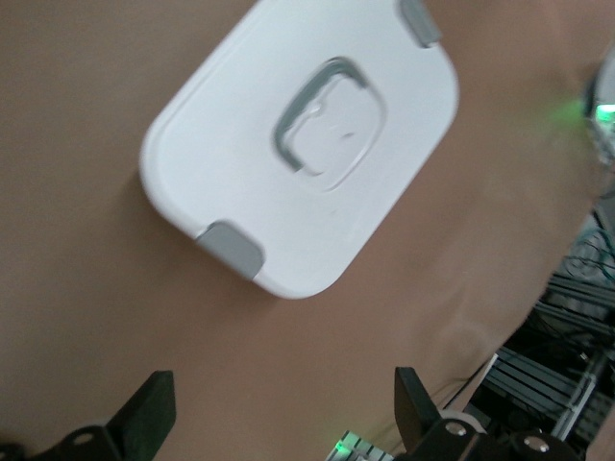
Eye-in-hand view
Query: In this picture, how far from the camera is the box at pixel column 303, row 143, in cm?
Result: 35.6 cm, roughly.
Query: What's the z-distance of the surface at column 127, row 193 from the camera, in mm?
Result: The camera is 438 mm from the surface at column 127, row 193.
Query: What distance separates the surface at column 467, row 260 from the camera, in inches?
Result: About 28.3 in from the camera.
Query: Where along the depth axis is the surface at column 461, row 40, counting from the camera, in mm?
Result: Looks like 620 mm.
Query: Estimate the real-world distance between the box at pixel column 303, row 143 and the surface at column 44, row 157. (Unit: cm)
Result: Around 28.1 cm, point to point.
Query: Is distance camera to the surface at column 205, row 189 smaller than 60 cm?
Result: yes
